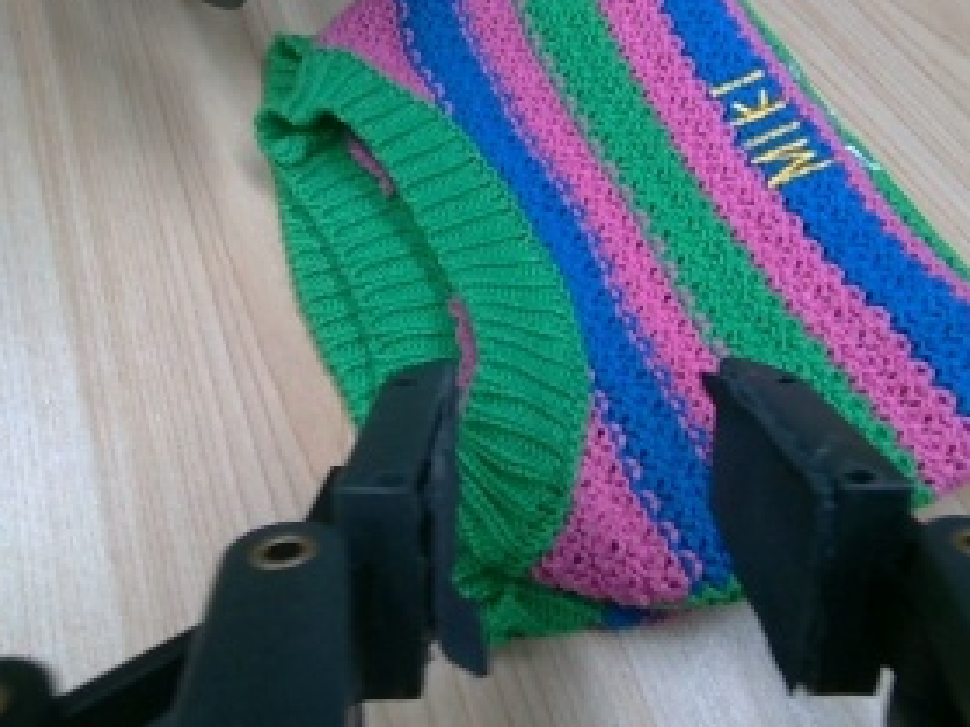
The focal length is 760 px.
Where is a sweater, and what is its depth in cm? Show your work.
Location: (658, 245)
Endpoints: (347, 395), (857, 140)
Apparent span = √((857 − 347)² + (395 − 140)²) = 570 px
Real span ≈ 12.2 cm
Distance = focal length × real span / apparent span = 760 × 12.2 / 570 = 16.3 cm
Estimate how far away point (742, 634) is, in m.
0.14
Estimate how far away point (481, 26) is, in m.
0.18
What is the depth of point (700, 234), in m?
0.16
